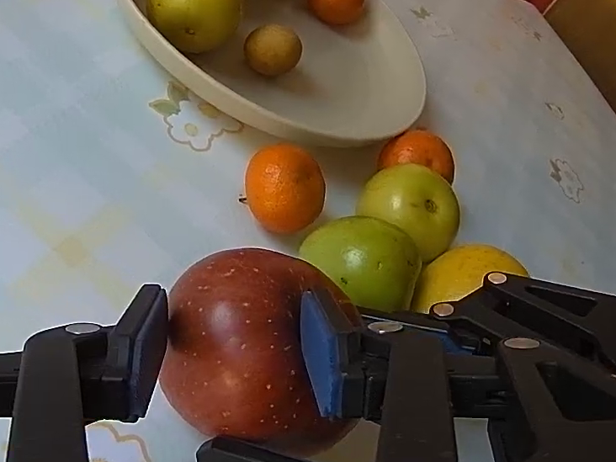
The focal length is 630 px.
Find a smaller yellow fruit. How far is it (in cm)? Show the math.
Position in the image: (273, 47)
Edges: (246, 62), (298, 37)
Size in the image = sqrt((298 - 246)**2 + (62 - 37)**2) = 58 px
Physical size ~ 2.8 cm
Distance from the camera = focal length * physical size / size in the image = 630 * 2.8 / 58 = 30.4 cm
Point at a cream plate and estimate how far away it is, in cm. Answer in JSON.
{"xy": [358, 82], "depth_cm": 35.8}
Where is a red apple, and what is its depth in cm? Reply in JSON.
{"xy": [231, 374], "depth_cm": 14.8}
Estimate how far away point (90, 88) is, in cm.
26.7
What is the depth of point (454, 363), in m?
0.096
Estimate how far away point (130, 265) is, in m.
0.222
